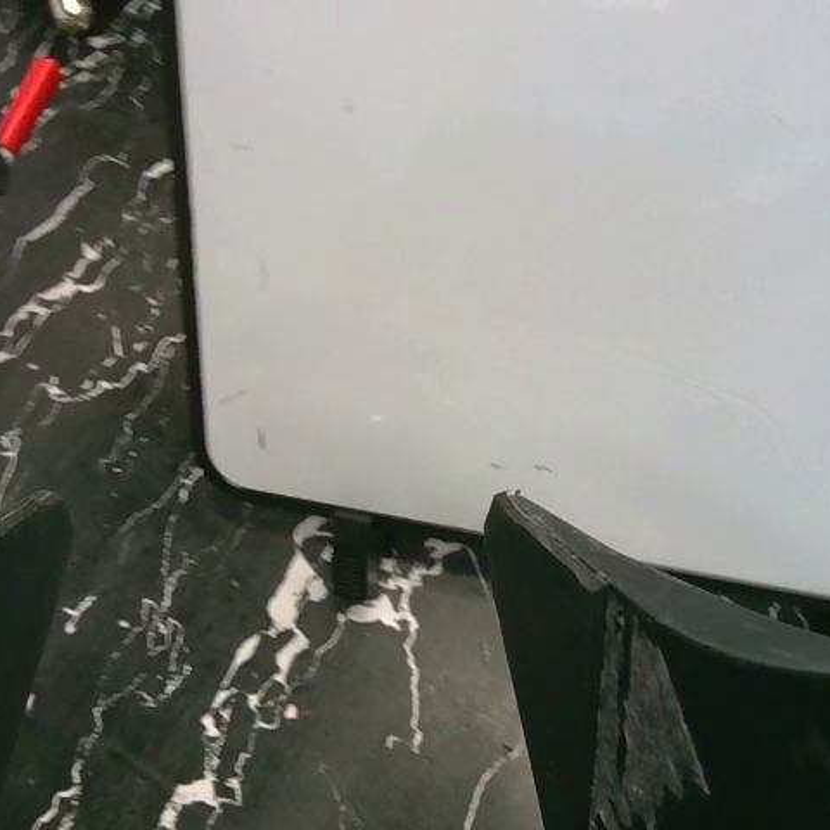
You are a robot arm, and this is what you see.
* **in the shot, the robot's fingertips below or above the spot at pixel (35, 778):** above
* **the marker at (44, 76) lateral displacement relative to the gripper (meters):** left 0.097
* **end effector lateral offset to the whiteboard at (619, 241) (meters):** right 0.089
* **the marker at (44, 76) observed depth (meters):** 0.298
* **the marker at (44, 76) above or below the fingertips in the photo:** above
